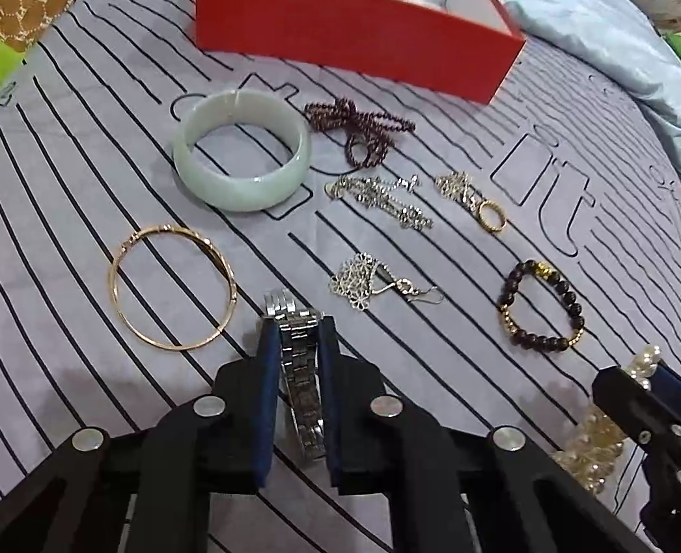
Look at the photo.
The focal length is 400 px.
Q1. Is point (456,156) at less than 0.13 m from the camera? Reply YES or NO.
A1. NO

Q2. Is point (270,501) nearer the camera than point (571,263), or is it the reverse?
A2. point (270,501)

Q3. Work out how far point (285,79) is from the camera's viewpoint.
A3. 0.237 m

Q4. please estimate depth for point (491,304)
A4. 0.204 m

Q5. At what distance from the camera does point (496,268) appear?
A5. 0.214 m

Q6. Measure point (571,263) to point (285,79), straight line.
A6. 0.224 m

